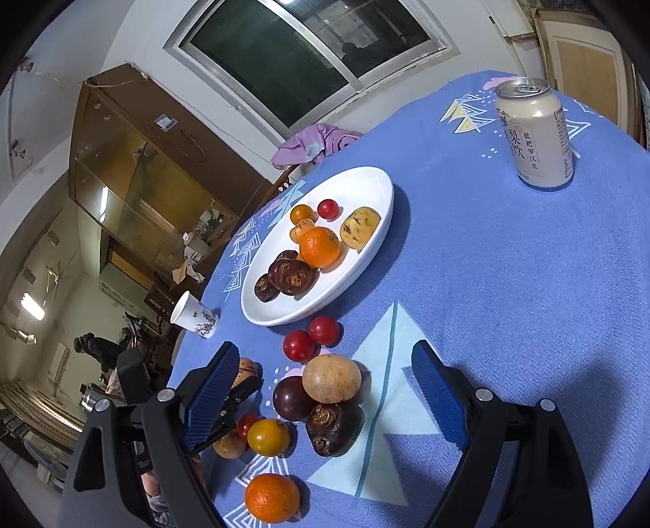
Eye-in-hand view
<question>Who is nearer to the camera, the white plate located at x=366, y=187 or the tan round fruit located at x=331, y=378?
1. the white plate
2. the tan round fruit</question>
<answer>2</answer>
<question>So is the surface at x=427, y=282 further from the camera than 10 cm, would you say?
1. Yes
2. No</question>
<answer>1</answer>
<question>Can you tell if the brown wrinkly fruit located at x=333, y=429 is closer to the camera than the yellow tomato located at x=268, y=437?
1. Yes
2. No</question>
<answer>1</answer>
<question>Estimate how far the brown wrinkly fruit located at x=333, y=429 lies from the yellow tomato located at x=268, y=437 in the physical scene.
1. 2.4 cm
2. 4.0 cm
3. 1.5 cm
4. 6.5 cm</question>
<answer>4</answer>
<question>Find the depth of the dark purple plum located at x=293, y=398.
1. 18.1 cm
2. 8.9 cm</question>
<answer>1</answer>
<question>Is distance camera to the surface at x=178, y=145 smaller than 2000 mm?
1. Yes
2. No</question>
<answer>1</answer>
